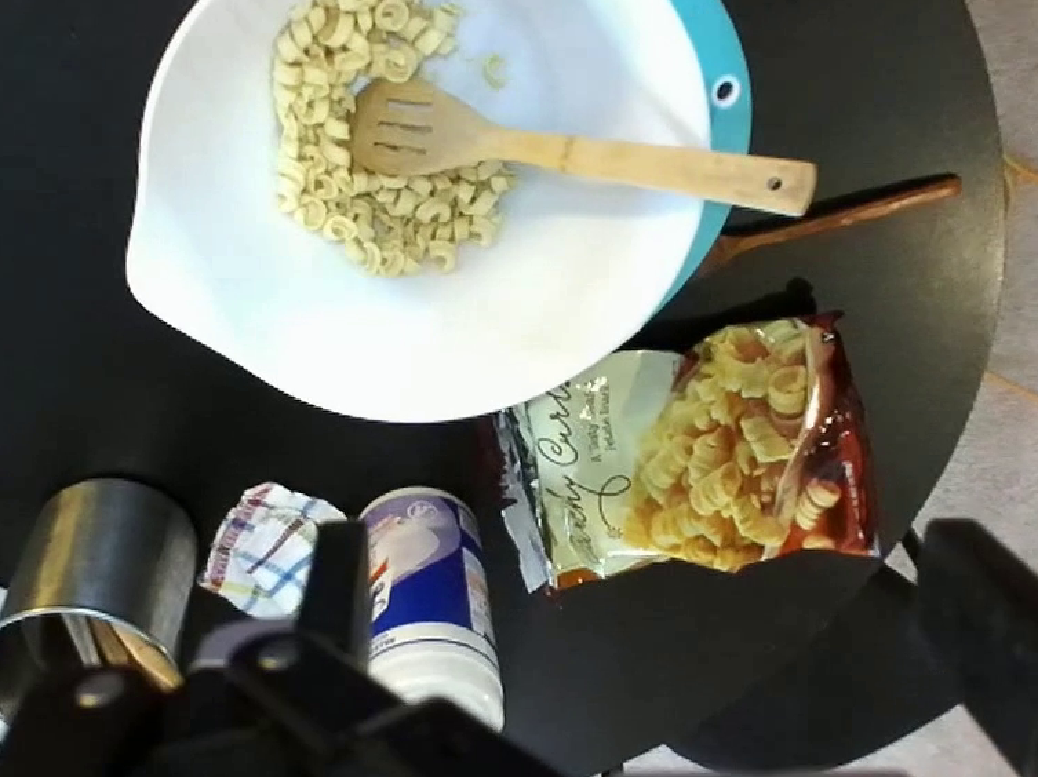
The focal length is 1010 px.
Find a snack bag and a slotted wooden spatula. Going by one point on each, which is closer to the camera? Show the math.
Snack bag: pixel (691, 456), depth ≈ 76.6 cm
Slotted wooden spatula: pixel (421, 132), depth ≈ 61.5 cm
Compare the depths: 61.5 < 76.6
Closer to the camera: slotted wooden spatula
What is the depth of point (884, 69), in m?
0.661
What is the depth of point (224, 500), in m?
0.832
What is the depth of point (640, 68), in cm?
53.2
